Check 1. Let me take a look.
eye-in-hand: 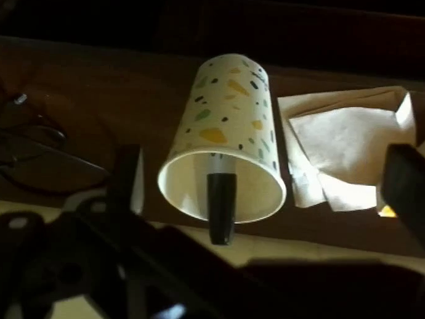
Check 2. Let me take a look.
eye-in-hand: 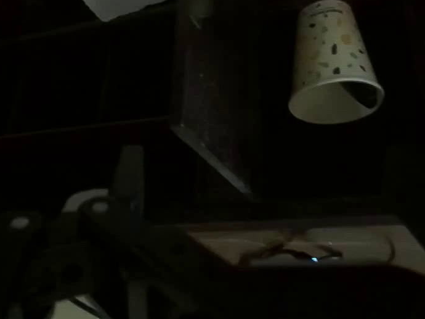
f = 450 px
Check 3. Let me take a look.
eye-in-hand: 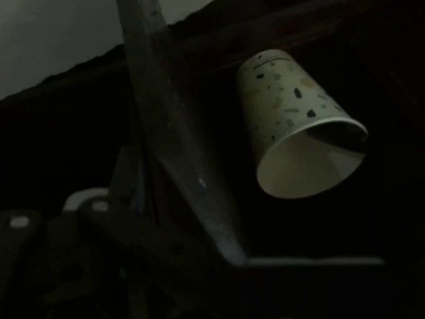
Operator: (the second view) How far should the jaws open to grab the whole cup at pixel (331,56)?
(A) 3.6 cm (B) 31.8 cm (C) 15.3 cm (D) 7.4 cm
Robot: (D) 7.4 cm
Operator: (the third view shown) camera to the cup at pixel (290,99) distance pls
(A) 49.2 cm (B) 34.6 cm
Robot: (B) 34.6 cm
